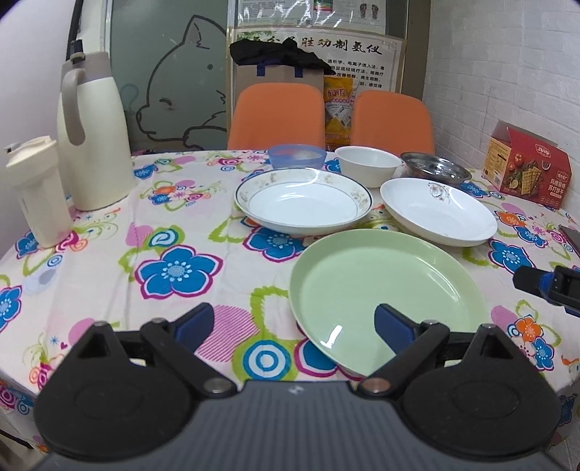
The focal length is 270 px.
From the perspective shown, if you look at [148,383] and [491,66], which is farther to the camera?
[491,66]

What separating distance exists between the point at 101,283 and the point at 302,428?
0.273 metres

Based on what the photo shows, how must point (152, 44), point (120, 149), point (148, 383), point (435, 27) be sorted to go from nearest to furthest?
1. point (148, 383)
2. point (120, 149)
3. point (435, 27)
4. point (152, 44)

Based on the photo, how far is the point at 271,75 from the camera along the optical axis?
108.5 centimetres

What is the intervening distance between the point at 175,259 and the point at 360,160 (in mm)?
366

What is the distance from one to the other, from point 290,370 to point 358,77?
4.894 feet

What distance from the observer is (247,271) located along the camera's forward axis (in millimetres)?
259

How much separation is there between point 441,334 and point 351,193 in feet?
1.019

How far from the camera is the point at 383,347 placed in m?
0.190

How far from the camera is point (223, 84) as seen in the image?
4.259 ft

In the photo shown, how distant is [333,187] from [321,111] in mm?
646

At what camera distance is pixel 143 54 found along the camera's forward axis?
3.699 feet

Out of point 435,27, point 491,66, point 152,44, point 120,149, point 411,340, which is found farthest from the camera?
point 152,44

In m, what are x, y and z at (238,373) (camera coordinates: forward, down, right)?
(0.169, 0.093, -0.043)

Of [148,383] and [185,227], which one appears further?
[185,227]

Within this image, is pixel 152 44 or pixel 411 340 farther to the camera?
pixel 152 44

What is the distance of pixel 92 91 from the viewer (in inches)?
10.27

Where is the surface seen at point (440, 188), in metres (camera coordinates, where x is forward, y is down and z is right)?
(0.401, -0.088, 0.236)

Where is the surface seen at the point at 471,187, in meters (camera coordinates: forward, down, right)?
(0.493, -0.116, 0.373)

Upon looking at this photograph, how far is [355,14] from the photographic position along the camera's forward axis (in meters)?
1.028

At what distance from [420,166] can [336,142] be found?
2.946 ft

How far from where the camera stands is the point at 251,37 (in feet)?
3.665

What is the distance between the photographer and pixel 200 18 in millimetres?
1043
